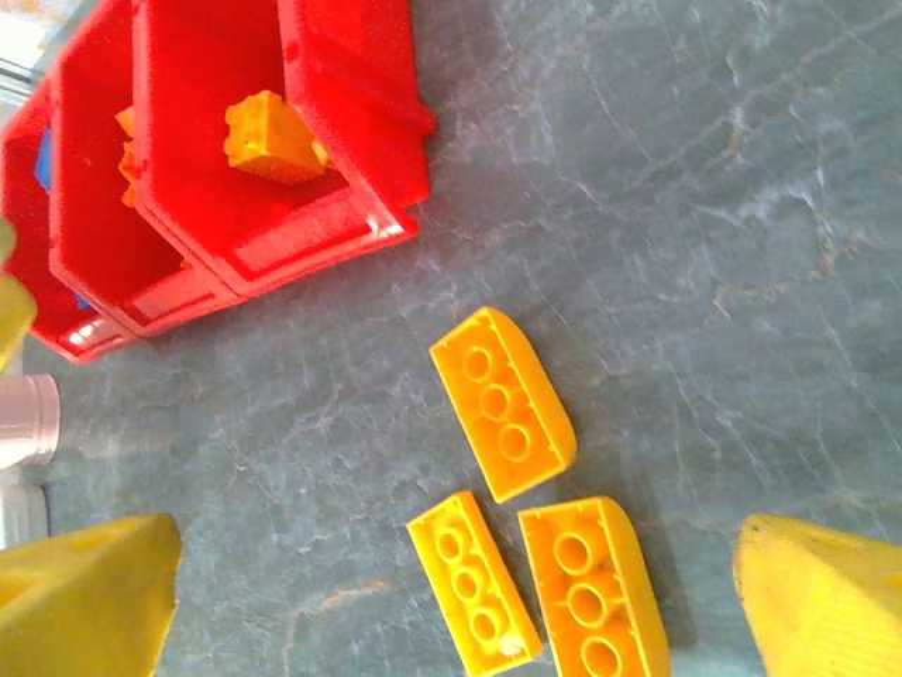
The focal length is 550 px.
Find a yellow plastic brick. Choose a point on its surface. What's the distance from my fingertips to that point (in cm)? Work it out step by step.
Where the fingertips would meet: pixel (458, 541), depth ≈ 9.3 cm
Yellow plastic brick: pixel (512, 415), depth ≈ 19.7 cm
Ahead = object depth - fingertip depth = 19.7 - 9.3 = 10.4 cm
Right of the fingertips ≈ 1.9 cm
Down from the fingertips ≈ -0.6 cm
Distance = sqrt(ahead^2 + right^2 + down^2) = sqrt(10.4^2 + 1.9^2 + (-0.6)^2) = 10.6 cm
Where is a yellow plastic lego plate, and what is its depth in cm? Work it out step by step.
Pixel: (596, 595)
Edge pixels: (541, 607), (649, 579)
Apparent size = sqrt((649 - 541)^2 + (607 - 579)^2) = 112 px
True size ≈ 3.6 cm
Distance from the camera = focal length * true size / apparent size = 550 * 3.6 / 112 = 17.7 cm
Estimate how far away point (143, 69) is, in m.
0.260
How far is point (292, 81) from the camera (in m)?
0.189
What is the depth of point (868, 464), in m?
0.150
